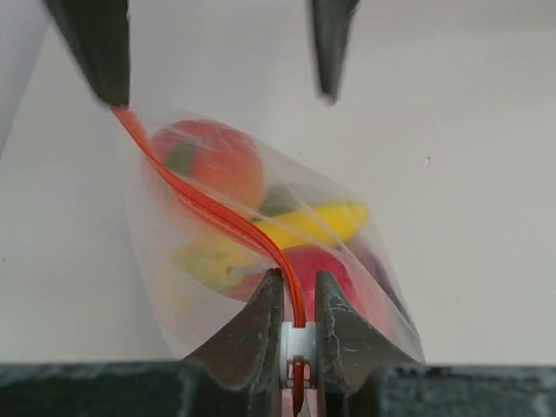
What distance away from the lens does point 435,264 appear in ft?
1.126

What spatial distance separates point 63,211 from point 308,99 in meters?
0.299

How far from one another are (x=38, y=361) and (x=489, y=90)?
496mm

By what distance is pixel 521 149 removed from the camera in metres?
0.345

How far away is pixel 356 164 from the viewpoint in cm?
39.6

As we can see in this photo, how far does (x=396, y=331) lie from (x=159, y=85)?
37.0 centimetres

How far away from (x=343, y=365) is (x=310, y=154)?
1.156 ft

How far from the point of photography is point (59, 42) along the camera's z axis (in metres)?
0.622

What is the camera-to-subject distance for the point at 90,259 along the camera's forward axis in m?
0.484

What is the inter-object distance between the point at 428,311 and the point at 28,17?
2.041 feet

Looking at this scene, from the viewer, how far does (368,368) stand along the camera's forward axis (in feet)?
0.239

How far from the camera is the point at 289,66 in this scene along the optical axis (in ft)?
1.511

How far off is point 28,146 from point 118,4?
49.0cm

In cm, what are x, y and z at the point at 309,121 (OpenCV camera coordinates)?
(3.0, -8.0, 43.0)

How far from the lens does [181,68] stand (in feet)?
1.702

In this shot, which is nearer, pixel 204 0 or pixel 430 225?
pixel 430 225

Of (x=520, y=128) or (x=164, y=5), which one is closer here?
(x=520, y=128)

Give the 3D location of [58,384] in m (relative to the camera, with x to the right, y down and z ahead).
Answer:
(-0.016, 0.013, 0.034)

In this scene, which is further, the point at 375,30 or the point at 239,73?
the point at 239,73

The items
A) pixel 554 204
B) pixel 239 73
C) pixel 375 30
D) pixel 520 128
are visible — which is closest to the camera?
pixel 554 204

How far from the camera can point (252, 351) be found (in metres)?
0.083

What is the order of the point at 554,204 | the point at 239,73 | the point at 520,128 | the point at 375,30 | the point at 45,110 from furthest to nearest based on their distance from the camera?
the point at 45,110
the point at 239,73
the point at 375,30
the point at 520,128
the point at 554,204

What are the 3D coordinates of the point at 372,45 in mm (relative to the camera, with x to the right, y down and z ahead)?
(89, -153, 429)
